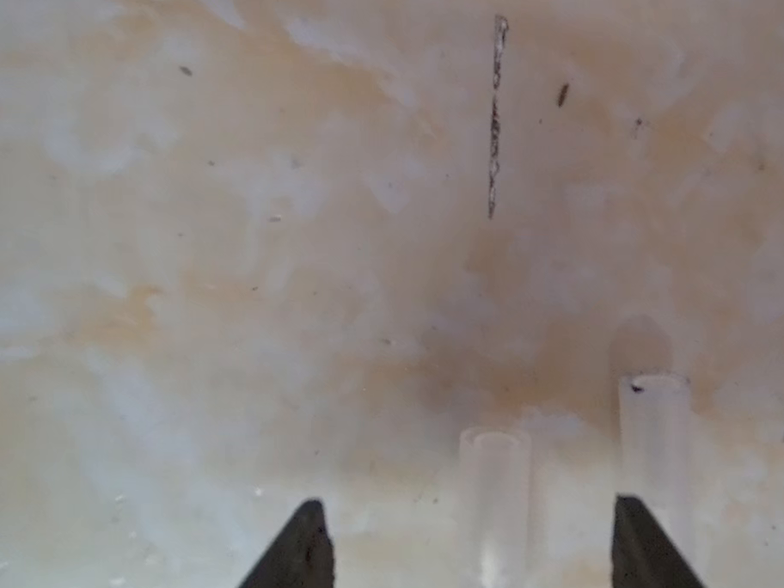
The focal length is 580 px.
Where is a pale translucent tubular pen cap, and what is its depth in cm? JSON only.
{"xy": [492, 499], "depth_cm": 13.1}
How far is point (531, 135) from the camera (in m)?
0.133
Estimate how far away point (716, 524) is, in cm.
13.9
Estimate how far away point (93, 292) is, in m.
0.119
